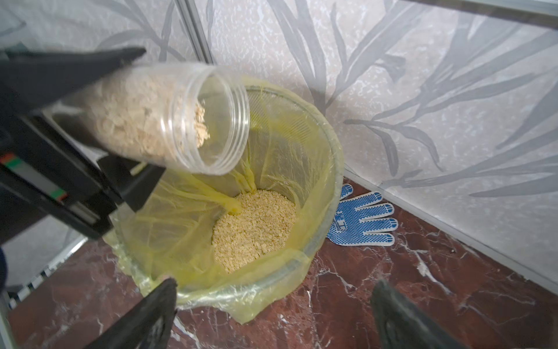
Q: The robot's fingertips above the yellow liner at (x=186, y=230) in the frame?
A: no
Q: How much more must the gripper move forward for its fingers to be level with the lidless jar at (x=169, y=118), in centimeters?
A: 4.5 cm
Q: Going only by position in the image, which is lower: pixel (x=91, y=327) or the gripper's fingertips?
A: pixel (x=91, y=327)
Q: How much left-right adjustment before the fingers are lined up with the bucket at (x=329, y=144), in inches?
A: 2.6 in right
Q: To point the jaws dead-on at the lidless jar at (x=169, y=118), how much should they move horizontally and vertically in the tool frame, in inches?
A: 2.2 in left, 2.6 in up
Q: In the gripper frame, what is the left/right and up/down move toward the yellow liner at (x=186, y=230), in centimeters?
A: 14.1 cm left, 12.8 cm down
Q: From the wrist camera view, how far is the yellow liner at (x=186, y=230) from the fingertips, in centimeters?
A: 26.6 cm
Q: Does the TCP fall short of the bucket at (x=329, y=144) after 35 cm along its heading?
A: no
